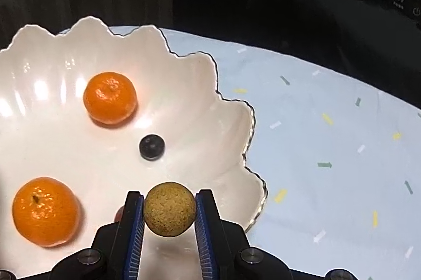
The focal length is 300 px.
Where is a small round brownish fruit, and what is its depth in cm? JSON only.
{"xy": [168, 208], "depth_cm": 10.6}
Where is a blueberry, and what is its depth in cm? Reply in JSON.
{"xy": [151, 148], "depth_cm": 23.4}
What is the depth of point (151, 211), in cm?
10.8
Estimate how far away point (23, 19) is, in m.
0.43
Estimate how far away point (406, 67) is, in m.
0.32
